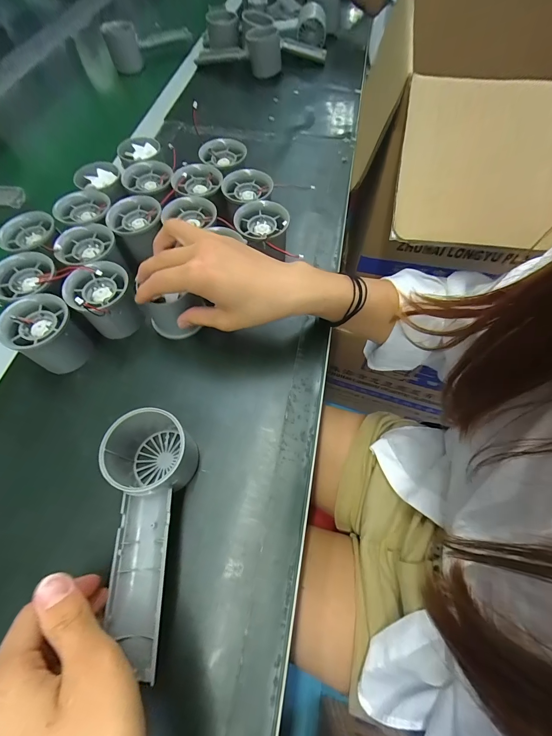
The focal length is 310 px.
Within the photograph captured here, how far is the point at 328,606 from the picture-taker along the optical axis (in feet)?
1.20

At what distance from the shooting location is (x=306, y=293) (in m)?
0.25

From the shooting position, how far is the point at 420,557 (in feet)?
1.02

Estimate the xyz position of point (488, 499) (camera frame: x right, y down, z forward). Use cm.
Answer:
(15.3, 9.5, 22.5)

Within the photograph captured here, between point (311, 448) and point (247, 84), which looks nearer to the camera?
point (311, 448)

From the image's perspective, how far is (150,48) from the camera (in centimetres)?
55.0

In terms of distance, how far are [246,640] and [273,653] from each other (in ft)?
0.06

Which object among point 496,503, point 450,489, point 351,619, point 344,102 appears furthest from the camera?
point 344,102

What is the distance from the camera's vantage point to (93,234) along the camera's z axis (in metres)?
0.31

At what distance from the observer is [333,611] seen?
0.36 metres

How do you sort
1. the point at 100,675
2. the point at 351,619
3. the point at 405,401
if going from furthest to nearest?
the point at 405,401 → the point at 351,619 → the point at 100,675

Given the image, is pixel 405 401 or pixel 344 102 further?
pixel 405 401

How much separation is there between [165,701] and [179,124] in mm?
675

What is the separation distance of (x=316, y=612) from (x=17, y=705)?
0.31m

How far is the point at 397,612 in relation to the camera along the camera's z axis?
1.098 ft

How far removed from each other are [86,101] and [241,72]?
1.08 metres

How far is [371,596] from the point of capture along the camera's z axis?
0.34 meters

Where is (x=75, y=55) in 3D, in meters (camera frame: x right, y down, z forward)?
(-0.700, -1.091, 1.090)

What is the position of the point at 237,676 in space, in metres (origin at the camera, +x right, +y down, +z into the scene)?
(-0.024, 0.196, 0.198)

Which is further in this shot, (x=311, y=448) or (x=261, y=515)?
(x=311, y=448)

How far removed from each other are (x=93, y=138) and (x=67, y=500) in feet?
5.55

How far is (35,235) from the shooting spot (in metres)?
0.32

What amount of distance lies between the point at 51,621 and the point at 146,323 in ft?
0.77
